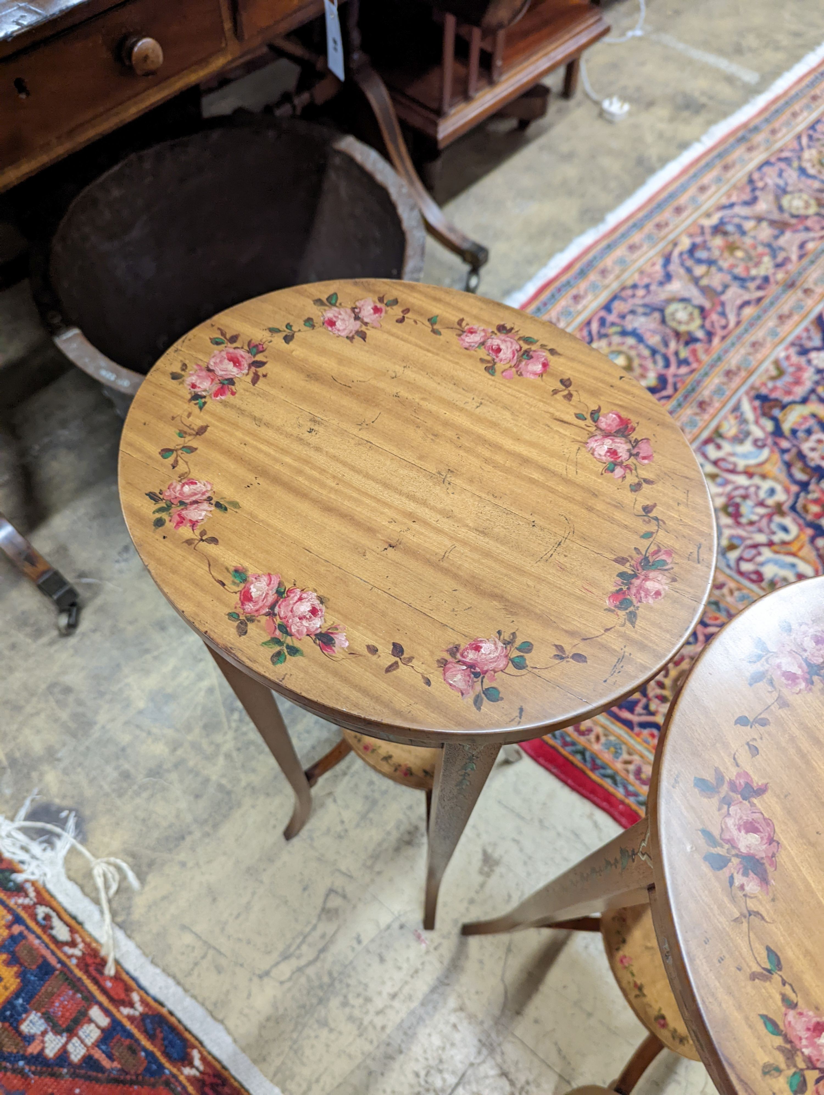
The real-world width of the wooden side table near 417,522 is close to 0.503 metres.
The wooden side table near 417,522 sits 0.851 metres from the camera.
